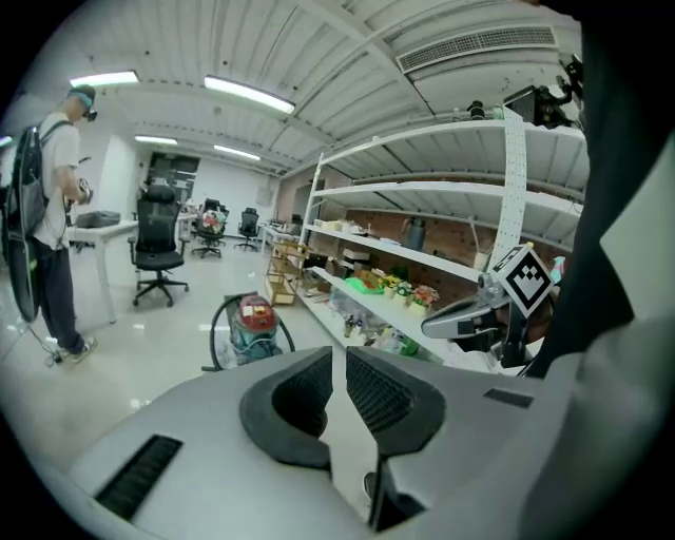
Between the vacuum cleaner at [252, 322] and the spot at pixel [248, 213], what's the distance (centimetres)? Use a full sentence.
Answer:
The distance separating the vacuum cleaner at [252, 322] and the spot at pixel [248, 213] is roughly 432.1cm.
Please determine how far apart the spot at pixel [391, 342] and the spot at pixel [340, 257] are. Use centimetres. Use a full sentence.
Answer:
The spot at pixel [391, 342] and the spot at pixel [340, 257] sit about 161.1cm from each other.
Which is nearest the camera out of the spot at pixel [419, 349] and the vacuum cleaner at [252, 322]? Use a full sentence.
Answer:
In this photo, of the spot at pixel [419, 349] and the vacuum cleaner at [252, 322], the one closer to the camera is the vacuum cleaner at [252, 322].
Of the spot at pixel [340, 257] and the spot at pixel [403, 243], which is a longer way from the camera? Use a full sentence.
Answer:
Between the spot at pixel [340, 257] and the spot at pixel [403, 243], the more distant from the lens is the spot at pixel [340, 257].
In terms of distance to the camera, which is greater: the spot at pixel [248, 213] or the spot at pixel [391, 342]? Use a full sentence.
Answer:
Of the spot at pixel [248, 213] and the spot at pixel [391, 342], the one with the larger depth is the spot at pixel [248, 213].
